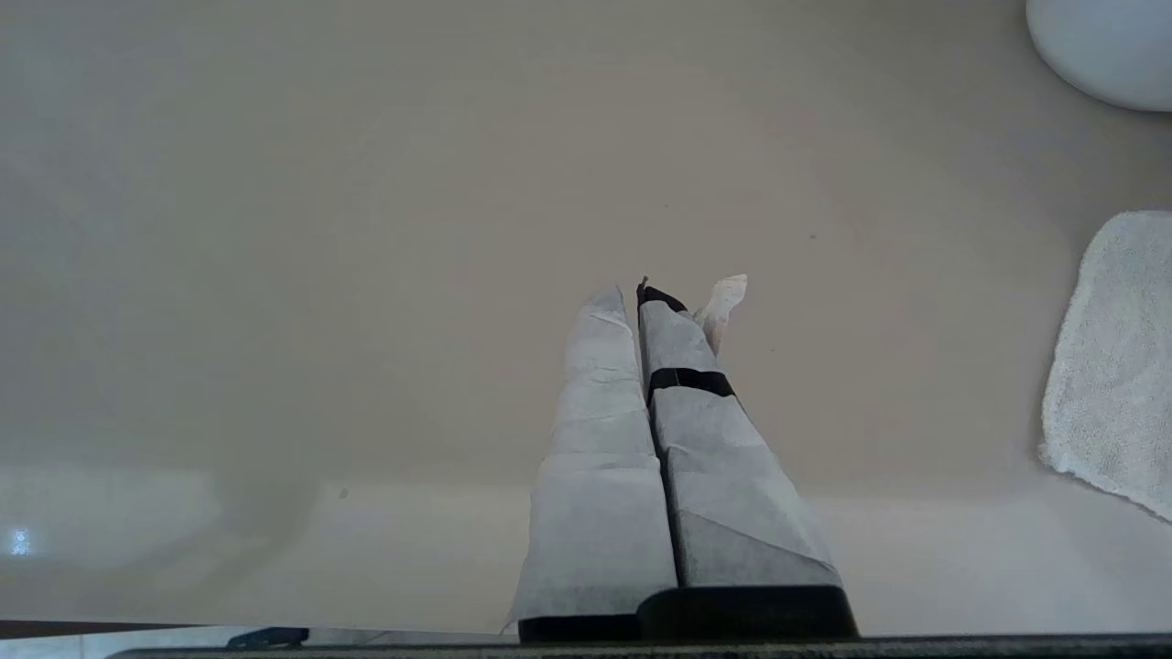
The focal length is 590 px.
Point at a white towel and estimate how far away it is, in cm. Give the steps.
Location: (1112, 365)
Endpoints: (1105, 224), (1105, 491)
Apparent size = 491 − 224 = 267 px
Real size ≈ 12.0 cm
Distance from the camera = focal length × real size ÷ apparent size = 590 × 12.0 ÷ 267 = 26.5 cm
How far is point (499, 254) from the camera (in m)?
0.264
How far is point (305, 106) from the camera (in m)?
0.277
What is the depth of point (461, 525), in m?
0.235
